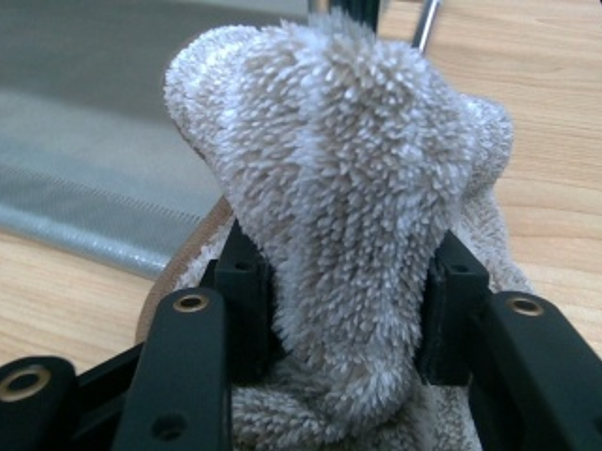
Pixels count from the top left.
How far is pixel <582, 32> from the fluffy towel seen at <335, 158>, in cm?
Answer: 27.0cm
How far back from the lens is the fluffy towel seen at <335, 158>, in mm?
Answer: 73mm
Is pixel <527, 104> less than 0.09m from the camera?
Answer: no
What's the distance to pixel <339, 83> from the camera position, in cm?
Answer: 7.2cm
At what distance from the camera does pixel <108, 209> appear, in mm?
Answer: 160mm
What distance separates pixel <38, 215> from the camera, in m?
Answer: 0.159m
